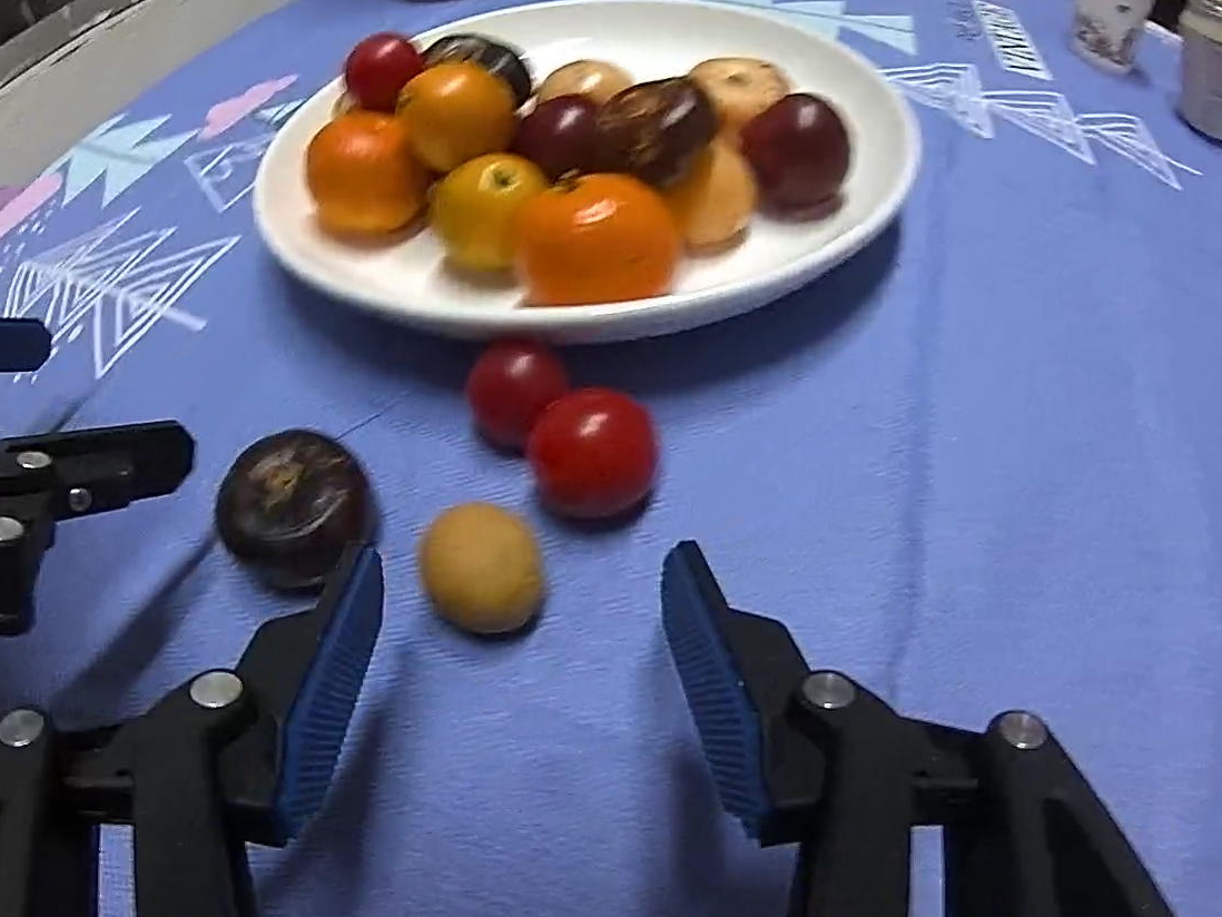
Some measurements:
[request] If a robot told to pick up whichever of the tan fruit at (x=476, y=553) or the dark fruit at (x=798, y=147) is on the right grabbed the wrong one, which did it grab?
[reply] The tan fruit
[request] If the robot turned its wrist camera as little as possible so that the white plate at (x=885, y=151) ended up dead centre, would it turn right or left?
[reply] Right
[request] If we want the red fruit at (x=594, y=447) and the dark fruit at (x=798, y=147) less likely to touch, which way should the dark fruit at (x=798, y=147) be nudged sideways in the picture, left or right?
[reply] Right
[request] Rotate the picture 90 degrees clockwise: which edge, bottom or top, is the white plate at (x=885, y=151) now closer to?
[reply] Bottom
